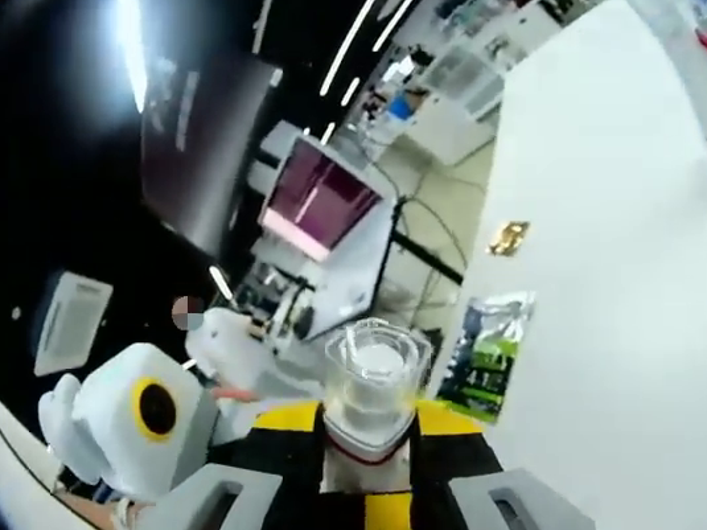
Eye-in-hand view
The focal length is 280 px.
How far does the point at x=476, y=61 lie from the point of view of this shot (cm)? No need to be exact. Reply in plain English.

The camera is 128 centimeters from the point at x=476, y=61.

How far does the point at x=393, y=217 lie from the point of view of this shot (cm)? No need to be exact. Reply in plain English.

The camera is 53 centimeters from the point at x=393, y=217.

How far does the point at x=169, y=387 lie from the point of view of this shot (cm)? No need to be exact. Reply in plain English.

The camera is 10 centimeters from the point at x=169, y=387.

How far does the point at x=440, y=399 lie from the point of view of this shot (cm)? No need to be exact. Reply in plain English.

The camera is 32 centimeters from the point at x=440, y=399.

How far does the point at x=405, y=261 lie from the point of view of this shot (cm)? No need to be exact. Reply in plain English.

The camera is 202 centimeters from the point at x=405, y=261.

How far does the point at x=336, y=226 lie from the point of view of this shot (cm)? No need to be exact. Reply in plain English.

The camera is 66 centimeters from the point at x=336, y=226.

